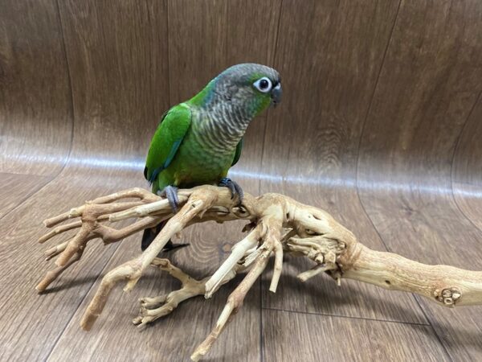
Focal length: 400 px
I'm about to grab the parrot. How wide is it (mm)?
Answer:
The physical width of the parrot comes out to 76 millimeters.
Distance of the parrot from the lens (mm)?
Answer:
From the viewpoint of this photo, the parrot is 363 millimeters away.
